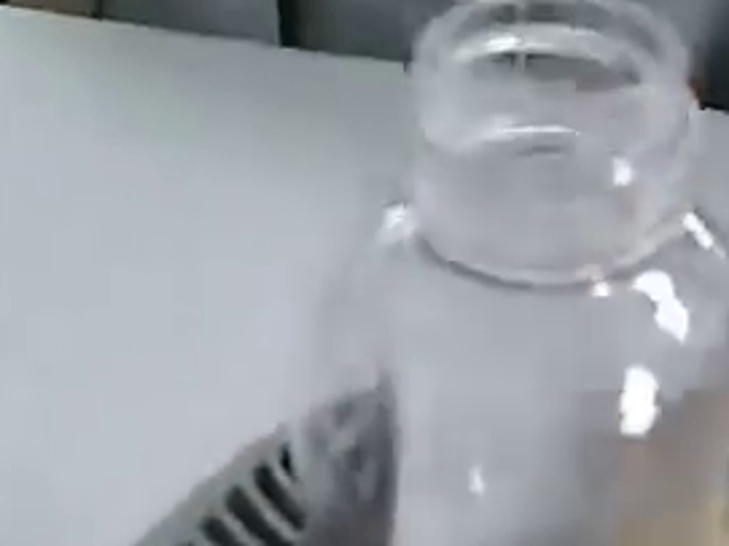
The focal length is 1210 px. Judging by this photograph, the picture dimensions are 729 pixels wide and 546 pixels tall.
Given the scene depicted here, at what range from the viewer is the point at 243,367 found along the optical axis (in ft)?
1.192

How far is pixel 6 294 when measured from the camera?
1.248 feet

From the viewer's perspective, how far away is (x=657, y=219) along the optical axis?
117 millimetres

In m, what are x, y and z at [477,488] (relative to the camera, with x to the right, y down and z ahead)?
(0.011, 0.021, 0.122)

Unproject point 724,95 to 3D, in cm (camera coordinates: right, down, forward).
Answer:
(14.1, -7.0, 46.2)

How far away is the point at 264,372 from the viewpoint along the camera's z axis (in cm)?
36.2

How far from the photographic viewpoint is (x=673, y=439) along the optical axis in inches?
4.66

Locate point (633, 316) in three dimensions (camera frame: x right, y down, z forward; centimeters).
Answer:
(2.6, 0.4, 11.6)

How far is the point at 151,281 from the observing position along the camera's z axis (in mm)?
387

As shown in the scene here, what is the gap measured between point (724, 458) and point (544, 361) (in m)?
0.023

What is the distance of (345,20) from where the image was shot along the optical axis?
48.9 cm

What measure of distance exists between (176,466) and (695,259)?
0.237 m

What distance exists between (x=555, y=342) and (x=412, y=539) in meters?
0.027

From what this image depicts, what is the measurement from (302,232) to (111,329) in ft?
0.226

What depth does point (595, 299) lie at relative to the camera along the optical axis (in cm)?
11.5

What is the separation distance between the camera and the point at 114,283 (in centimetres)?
38.6

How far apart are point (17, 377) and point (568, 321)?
10.60 inches
